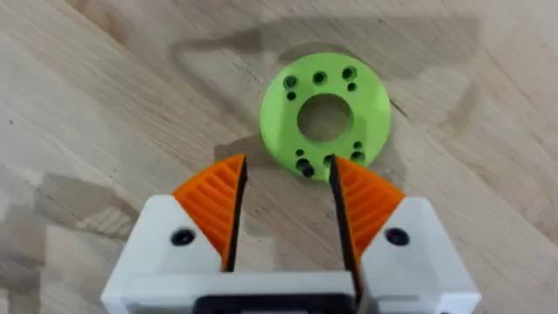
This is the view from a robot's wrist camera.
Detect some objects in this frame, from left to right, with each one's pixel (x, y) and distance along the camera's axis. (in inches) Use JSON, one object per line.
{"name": "black screw", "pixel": [303, 166], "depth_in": 9.1}
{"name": "green plastic ring", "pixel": [346, 77], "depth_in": 8.5}

